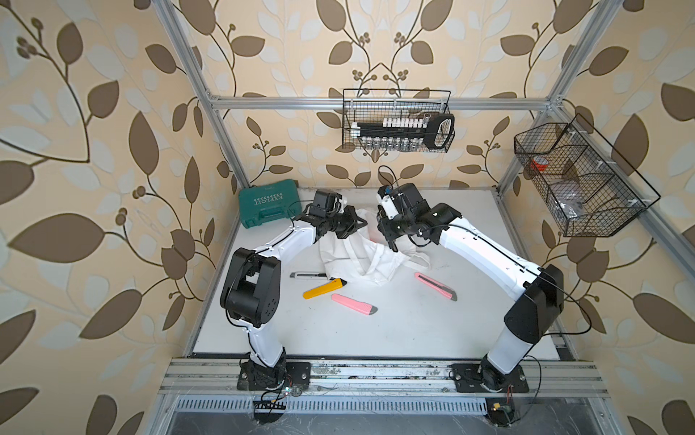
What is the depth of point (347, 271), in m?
0.924
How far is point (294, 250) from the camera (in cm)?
59.2
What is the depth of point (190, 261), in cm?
87.3
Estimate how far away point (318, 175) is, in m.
1.206
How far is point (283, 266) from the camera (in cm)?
55.6
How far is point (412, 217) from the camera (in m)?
0.609
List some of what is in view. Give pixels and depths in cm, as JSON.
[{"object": "red item in basket", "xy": [538, 162], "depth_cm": 88.8}, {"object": "black socket bit holder", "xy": [391, 134], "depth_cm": 87.3}, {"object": "aluminium front rail", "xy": [543, 380], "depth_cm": 72.0}, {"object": "green plastic tool case", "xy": [275, 201], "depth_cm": 111.9}]
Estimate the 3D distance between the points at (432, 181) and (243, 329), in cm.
97.7
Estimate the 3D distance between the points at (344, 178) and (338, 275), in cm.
48.7
